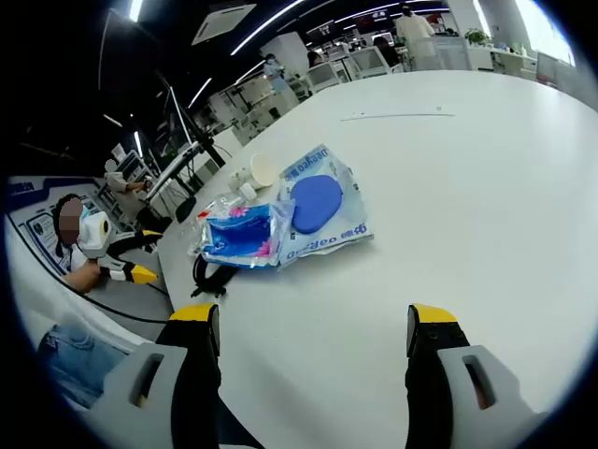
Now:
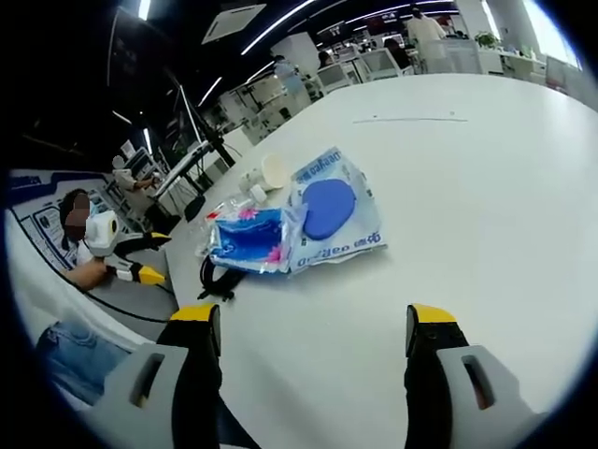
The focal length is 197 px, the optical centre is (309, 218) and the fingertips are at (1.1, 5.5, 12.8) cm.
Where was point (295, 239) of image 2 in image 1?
[284, 233]
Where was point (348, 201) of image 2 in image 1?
[335, 196]
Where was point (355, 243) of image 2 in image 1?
[342, 235]
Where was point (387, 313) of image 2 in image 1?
[379, 305]
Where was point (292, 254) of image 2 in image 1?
[282, 248]
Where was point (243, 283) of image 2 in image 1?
[235, 279]
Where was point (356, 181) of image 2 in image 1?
[343, 176]
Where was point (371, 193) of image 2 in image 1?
[357, 187]
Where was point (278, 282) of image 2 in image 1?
[269, 275]
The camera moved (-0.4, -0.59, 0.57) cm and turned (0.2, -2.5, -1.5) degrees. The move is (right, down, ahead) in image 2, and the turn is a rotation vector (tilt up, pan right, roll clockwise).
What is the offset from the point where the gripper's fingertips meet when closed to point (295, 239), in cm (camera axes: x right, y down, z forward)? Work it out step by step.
Same point in image 1: (284, 233)
Lens distortion: small
Without the rotation = (284, 233) rotated by (-0.2, 2.5, 1.5) degrees = (292, 233)
Shift in y = 233 - 239 = -6 px, too small to triangulate
Estimated depth ≈ 22.3 cm
Right of the camera = (x - centre x) * depth / focal length = (295 - 309) * 22.3 / 197 = -1.6 cm
Down from the camera = (y - centre y) * depth / focal length = (239 - 218) * 22.3 / 197 = 2.4 cm
From the fingertips = (right, down, depth) - fingertips = (-1.6, 2.4, 22.3) - (1.1, 5.5, 12.8) = (-2.7, -3.1, 9.5) cm
Is that point where the fingertips would close? no
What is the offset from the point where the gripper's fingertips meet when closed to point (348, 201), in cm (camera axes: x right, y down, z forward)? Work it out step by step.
Same point in image 1: (335, 196)
Lens distortion: small
Without the rotation = (335, 196) rotated by (-0.2, 2.5, 1.5) degrees = (344, 197)
Shift in x = 344 - 348 = -4 px, too small to triangulate
Estimated depth ≈ 24.7 cm
Right of the camera = (x - centre x) * depth / focal length = (348 - 309) * 24.7 / 197 = 4.9 cm
Down from the camera = (y - centre y) * depth / focal length = (201 - 218) * 24.7 / 197 = -2.1 cm
From the fingertips = (right, down, depth) - fingertips = (4.9, -2.1, 24.7) - (1.1, 5.5, 12.8) = (3.8, -7.6, 11.9) cm
Is that point where the fingertips would close? no
